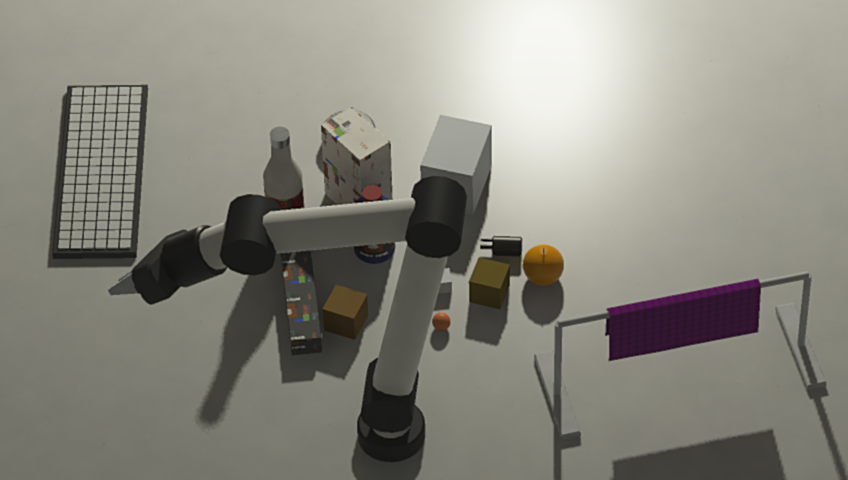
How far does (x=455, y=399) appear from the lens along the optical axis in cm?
520.4

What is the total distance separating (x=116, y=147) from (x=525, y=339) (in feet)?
2.458

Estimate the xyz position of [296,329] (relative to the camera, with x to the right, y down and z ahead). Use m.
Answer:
(-0.192, 0.135, 5.250)

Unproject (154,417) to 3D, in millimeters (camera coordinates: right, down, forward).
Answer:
(-402, 264, 5191)

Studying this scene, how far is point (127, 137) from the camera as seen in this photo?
18.177 feet

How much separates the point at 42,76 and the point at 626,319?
44.85 inches

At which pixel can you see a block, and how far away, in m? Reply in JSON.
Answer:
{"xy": [345, 312], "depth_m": 5.250}

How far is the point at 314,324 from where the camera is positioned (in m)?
5.256

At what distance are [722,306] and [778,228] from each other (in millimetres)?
335

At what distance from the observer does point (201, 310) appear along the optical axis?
17.468ft

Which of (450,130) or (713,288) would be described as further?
(450,130)

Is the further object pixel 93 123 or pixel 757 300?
pixel 93 123

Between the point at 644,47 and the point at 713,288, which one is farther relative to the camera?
the point at 644,47

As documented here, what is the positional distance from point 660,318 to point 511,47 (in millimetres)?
742

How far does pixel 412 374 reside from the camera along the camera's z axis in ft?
16.445

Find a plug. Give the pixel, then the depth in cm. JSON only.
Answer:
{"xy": [504, 245], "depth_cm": 536.1}

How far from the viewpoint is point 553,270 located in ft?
17.409

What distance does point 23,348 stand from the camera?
5.282 m

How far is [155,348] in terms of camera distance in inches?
207.76
